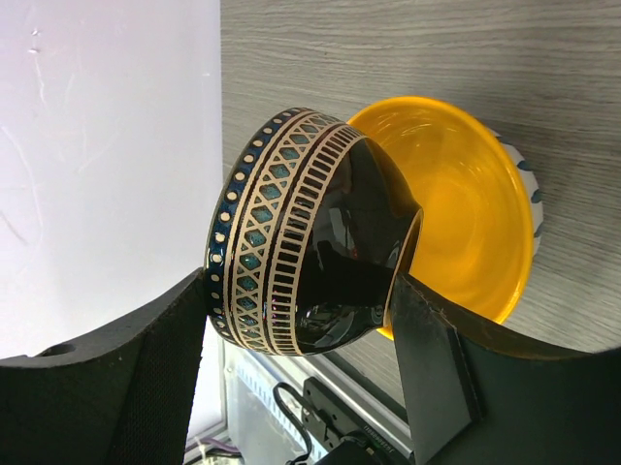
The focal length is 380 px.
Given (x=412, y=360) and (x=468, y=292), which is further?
(x=468, y=292)

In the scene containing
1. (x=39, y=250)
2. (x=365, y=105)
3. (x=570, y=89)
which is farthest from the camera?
(x=39, y=250)

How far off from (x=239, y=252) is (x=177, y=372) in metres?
0.04

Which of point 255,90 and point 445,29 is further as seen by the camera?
point 255,90

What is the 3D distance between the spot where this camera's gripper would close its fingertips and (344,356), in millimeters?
232

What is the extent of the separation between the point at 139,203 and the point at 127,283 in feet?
0.34

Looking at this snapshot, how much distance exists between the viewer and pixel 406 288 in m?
0.13

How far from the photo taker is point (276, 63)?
344mm

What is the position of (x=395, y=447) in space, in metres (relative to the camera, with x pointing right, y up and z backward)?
(0.073, -0.186, -0.330)

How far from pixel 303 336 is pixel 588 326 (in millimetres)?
158

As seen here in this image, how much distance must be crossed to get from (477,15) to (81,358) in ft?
0.77

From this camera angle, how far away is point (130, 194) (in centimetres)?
43.0

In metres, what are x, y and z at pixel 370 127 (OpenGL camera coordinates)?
(0.031, 0.057, -0.203)

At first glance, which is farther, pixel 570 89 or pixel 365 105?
pixel 365 105

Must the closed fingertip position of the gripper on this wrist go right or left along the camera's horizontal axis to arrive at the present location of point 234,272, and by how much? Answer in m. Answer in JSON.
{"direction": "left", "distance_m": 0.022}

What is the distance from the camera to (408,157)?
0.710ft

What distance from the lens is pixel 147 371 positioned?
87 mm

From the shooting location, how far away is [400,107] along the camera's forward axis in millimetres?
182

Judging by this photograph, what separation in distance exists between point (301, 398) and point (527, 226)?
335mm

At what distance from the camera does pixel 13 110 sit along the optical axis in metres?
0.34

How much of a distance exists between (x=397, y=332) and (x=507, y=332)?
0.175ft

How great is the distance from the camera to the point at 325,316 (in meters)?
0.13

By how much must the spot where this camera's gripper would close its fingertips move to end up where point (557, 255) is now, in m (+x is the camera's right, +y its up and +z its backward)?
(0.132, 0.007, -0.049)

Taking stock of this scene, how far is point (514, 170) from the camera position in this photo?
14.2 centimetres

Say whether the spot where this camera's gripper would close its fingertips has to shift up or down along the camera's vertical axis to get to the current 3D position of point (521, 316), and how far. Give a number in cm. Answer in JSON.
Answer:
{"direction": "down", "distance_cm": 2.9}

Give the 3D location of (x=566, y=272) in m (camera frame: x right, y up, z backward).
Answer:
(0.133, -0.020, -0.197)

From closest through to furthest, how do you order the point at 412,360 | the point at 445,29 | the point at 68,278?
the point at 412,360, the point at 445,29, the point at 68,278
